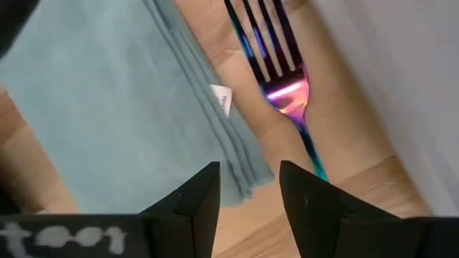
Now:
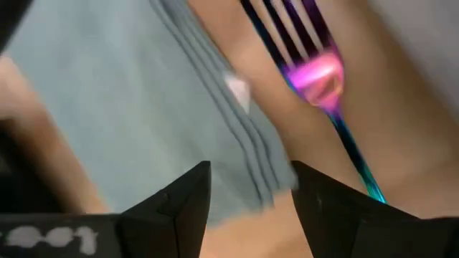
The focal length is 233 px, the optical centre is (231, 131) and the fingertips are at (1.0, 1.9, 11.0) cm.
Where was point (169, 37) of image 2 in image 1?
[160, 38]
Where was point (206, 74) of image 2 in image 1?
[195, 79]
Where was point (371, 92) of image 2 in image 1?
[327, 106]
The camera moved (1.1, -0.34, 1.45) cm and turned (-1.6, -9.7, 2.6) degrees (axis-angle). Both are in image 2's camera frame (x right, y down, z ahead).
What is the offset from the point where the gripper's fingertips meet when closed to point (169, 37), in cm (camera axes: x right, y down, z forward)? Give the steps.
Same point in image 1: (160, 38)
Lens distortion: small
Corrected for the turn = (160, 38) rotated by (1.6, 9.7, -2.6) degrees = (197, 36)
Parallax in x = 197 − 169 = 28 px
Pixels from centre = 197 − 231 = -34 px
Depth = (focal length × move right − pixels from centre × move ahead) / parallax = (233 × 1.1 − (-34) × 1.45) / 28 = (256.3 − (-49.3)) / 28 = 305.6 / 28 = 10.9 cm
Right of the camera = (x − centre x) × depth / focal length = (169 − 231) × 10.9 / 233 = -2.9 cm
Down from the camera = (y − centre y) × depth / focal length = (37 − 131) × 10.9 / 233 = -4.4 cm
Offset = (right, down, depth) − fingertips = (-2.9, -4.4, 10.9) − (1.0, 1.9, 11.0) = (-3.9, -6.3, -0.1) cm
Between the fingers? no
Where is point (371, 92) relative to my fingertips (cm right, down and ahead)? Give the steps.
Same point in image 1: (327, 106)
Lens distortion: small
Corrected for the turn = (327, 106) rotated by (1.6, 9.7, -2.6) degrees = (376, 91)
Parallax in x = 376 − 371 = 5 px, too small to triangulate
Depth ≈ 9.2 cm
Right of the camera = (x − centre x) × depth / focal length = (371 − 231) × 9.2 / 233 = 5.5 cm
Down from the camera = (y − centre y) × depth / focal length = (92 − 131) × 9.2 / 233 = -1.5 cm
Offset = (right, down, depth) − fingertips = (5.5, -1.5, 9.2) − (1.0, 1.9, 11.0) = (4.5, -3.4, -1.8) cm
Between the fingers? no
